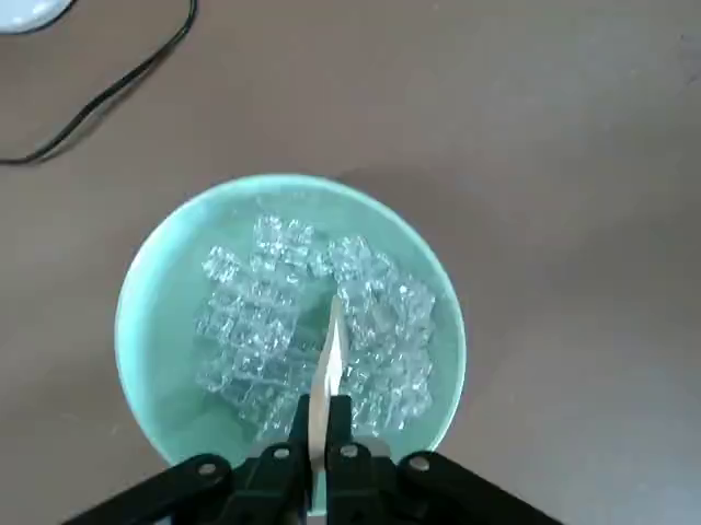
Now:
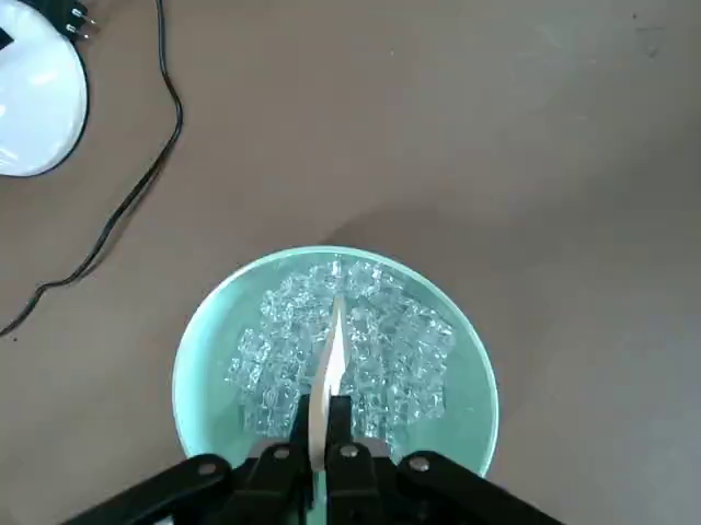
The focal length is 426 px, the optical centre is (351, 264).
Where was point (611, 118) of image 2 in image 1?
[630, 128]
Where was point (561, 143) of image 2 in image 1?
[576, 141]
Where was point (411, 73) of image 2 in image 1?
[446, 31]
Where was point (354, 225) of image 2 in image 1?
[350, 175]
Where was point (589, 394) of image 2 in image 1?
[540, 395]
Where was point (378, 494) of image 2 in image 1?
on the gripper
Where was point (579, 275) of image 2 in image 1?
[560, 277]
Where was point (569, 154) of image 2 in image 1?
[580, 154]
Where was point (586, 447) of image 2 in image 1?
[523, 446]
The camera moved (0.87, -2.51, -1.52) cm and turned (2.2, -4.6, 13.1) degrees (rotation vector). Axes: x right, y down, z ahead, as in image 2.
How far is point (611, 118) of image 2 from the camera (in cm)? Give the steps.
Match in image 1: (630, 128)
Lens distortion: small
Without the rotation = (630, 128) rotated by (-2.2, 4.6, -13.1) degrees = (638, 73)
Disparity in y = 73 - 118 = -45 px
Pixels from centre = 73 - 264 = -191 px
Depth = (focal length * move down - pixels from centre * move ahead) / disparity = (426 * (-2.51) - (-191) * (-1.52)) / (-45) = (-1069.26 - 290.32) / (-45) = -1359.58 / (-45) = 30.2 cm
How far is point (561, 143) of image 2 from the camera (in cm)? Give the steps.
Match in image 1: (576, 141)
Lens distortion: small
Without the rotation = (576, 141) rotated by (-2.2, 4.6, -13.1) degrees = (584, 100)
Disparity in y = 100 - 143 = -43 px
Pixels from centre = 100 - 264 = -164 px
Depth = (focal length * move down - pixels from centre * move ahead) / disparity = (426 * (-2.51) - (-164) * (-1.52)) / (-43) = (-1069.26 - 249.28) / (-43) = -1318.54 / (-43) = 30.7 cm
